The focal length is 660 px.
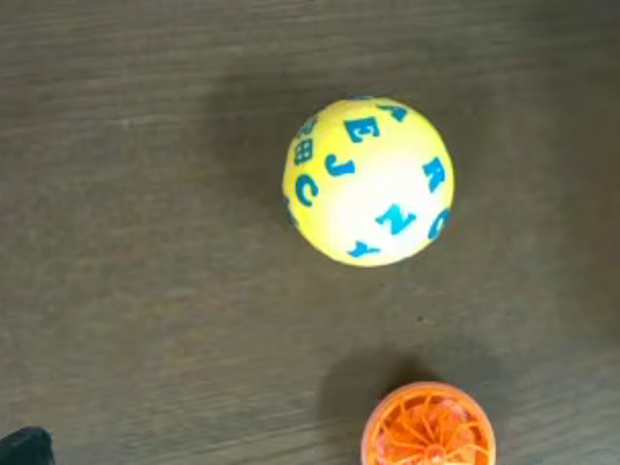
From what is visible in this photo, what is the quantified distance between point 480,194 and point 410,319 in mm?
65

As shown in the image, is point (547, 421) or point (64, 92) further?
point (64, 92)

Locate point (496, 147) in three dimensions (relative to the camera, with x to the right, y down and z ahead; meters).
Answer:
(0.086, -0.039, 0.297)

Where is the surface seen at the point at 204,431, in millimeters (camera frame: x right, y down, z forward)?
(-42, 82, 278)

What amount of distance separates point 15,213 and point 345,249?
149mm

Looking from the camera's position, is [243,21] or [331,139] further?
[243,21]

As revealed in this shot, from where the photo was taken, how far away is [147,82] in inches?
12.07

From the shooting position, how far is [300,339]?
0.284 m

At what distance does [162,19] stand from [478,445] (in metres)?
0.232

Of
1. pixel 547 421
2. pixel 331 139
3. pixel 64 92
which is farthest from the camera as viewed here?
pixel 64 92

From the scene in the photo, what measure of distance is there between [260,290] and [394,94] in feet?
0.354

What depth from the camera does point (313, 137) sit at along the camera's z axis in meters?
0.242

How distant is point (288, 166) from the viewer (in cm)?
25.2

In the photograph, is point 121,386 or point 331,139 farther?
point 121,386

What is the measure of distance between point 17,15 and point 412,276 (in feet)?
0.703

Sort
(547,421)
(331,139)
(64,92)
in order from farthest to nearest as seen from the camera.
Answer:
1. (64,92)
2. (547,421)
3. (331,139)

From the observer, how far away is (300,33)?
31.0 cm

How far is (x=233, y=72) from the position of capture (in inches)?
12.08

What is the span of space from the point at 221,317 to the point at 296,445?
6.2 centimetres

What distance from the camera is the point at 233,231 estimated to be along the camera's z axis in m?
0.293

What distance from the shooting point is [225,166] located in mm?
299

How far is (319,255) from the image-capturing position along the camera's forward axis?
11.43 inches

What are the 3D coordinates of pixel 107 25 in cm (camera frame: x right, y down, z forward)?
(-9.2, -9.4, 31.2)
